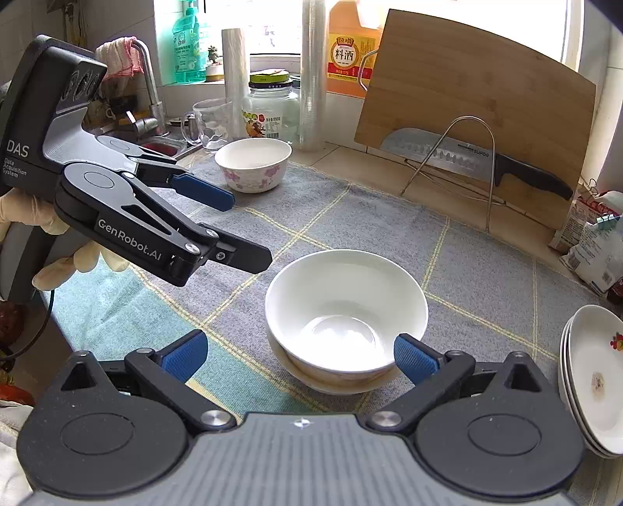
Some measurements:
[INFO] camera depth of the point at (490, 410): 50 millimeters
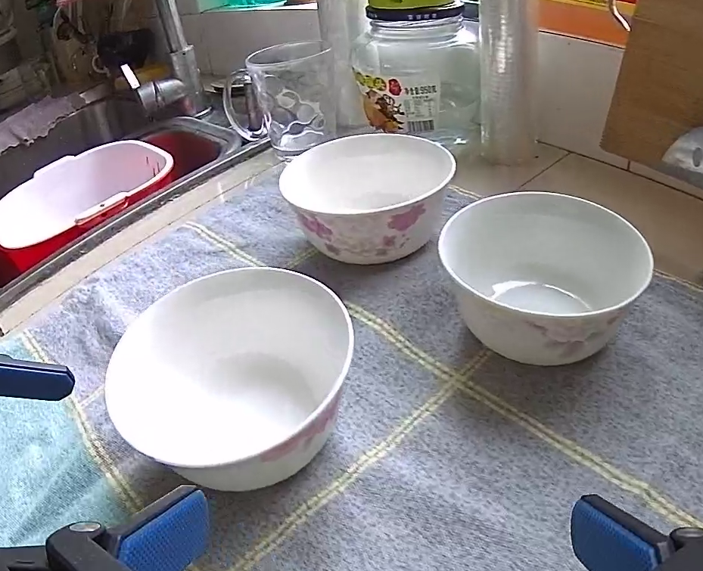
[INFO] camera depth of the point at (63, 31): 954 millimeters
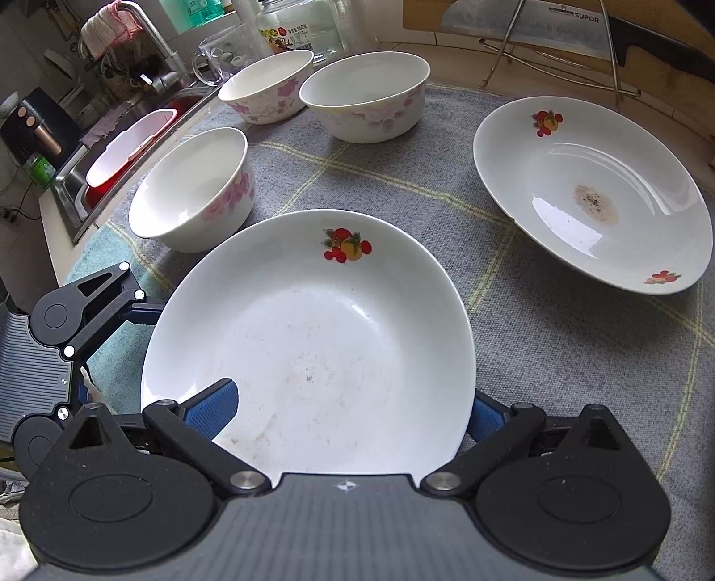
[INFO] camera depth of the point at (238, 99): 259 millimeters
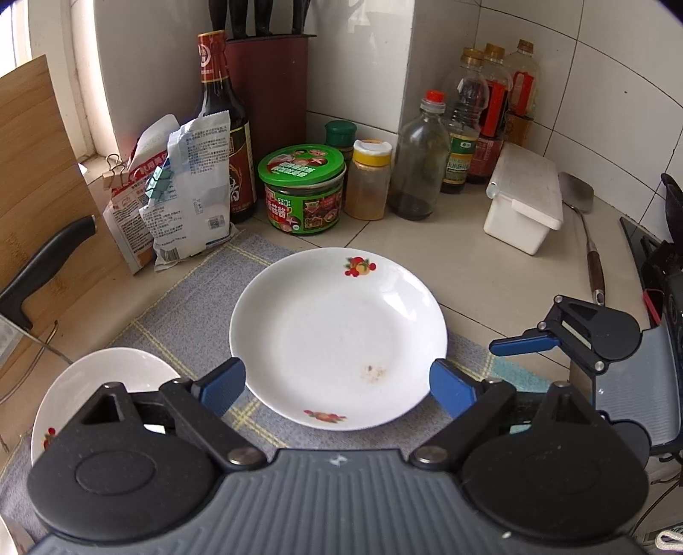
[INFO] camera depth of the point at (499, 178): 373 millimeters
